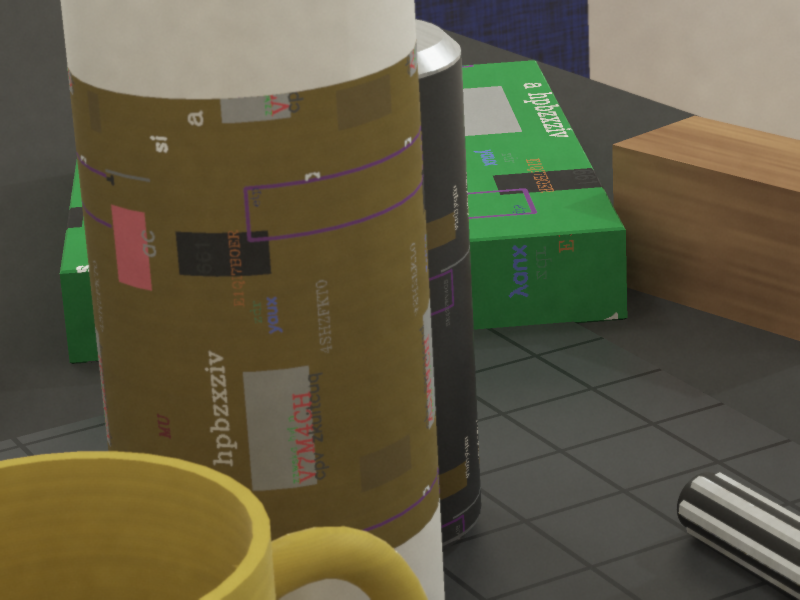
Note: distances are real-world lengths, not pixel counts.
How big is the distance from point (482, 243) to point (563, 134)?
0.365ft

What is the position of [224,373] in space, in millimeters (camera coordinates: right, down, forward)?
(-37, 16, 497)

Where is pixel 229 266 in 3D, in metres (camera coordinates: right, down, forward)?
(-0.036, -0.007, 0.488)

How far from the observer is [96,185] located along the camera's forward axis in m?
0.50

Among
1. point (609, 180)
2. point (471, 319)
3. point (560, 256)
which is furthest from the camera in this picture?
point (609, 180)

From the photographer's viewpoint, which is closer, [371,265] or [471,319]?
[371,265]

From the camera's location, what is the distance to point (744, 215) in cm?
73.3

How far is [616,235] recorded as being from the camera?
2.441 ft

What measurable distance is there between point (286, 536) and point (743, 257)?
339 mm

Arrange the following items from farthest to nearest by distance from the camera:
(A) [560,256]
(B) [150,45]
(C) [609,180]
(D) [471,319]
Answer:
(C) [609,180]
(A) [560,256]
(D) [471,319]
(B) [150,45]

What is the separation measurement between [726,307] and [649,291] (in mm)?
33

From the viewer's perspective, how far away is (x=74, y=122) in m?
0.51

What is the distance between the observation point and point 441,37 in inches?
22.54

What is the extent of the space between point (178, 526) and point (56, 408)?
11.08 inches

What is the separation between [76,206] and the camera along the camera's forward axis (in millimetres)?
792

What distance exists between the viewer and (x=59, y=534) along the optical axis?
0.44m

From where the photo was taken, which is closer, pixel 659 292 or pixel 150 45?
pixel 150 45

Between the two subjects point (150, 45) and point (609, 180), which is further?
point (609, 180)

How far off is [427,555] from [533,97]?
0.38 metres

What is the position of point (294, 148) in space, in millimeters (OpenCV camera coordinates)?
(-22, -31, 480)

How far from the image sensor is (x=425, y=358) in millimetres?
525

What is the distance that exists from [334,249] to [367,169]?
18 millimetres

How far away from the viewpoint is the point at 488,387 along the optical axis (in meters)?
0.71
